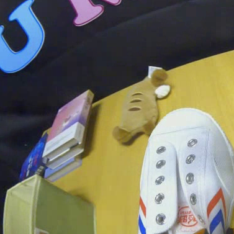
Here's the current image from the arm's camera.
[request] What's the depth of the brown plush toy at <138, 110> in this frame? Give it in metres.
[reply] 0.509 m
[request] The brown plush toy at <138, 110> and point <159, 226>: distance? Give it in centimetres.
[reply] 40.5 cm
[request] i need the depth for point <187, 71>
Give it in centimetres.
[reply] 64.6 cm
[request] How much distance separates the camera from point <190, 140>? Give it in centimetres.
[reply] 15.9 cm
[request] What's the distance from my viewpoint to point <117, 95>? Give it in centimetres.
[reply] 81.9 cm
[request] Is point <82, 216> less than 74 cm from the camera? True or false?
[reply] True
